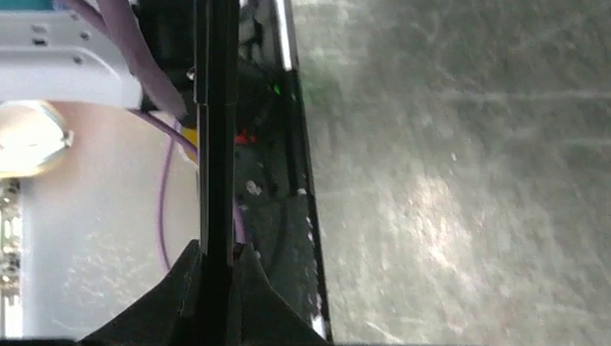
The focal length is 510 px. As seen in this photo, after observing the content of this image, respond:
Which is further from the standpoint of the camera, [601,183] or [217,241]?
[601,183]

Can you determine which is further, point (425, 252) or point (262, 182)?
point (262, 182)

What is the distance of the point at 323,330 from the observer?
16.41 inches

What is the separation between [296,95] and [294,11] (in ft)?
0.272

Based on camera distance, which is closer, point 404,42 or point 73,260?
point 404,42

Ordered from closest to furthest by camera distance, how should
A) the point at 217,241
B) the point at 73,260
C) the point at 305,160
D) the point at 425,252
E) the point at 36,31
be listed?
the point at 217,241 → the point at 36,31 → the point at 425,252 → the point at 305,160 → the point at 73,260

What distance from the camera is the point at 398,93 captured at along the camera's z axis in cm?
41.1

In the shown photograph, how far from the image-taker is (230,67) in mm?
100

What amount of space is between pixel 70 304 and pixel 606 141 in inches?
23.02

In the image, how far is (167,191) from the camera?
538mm

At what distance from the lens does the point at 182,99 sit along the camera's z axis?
1.209ft

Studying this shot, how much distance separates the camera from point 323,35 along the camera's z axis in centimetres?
45.8

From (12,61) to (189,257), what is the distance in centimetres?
26.3

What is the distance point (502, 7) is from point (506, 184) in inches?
4.92

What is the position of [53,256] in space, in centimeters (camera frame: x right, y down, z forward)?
(-34.0, 11.2, 64.6)

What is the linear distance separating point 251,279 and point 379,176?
311 mm

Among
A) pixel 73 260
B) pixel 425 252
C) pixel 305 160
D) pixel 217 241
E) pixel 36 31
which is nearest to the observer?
pixel 217 241

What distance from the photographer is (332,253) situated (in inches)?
16.61

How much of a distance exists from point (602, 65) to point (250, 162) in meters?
0.274

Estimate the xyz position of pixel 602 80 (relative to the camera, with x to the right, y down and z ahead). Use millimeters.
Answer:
(180, -57, 337)

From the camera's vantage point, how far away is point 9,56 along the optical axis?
30.8 centimetres

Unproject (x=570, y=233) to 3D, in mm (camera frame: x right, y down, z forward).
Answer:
(162, 38, 334)

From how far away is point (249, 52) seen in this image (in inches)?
19.15
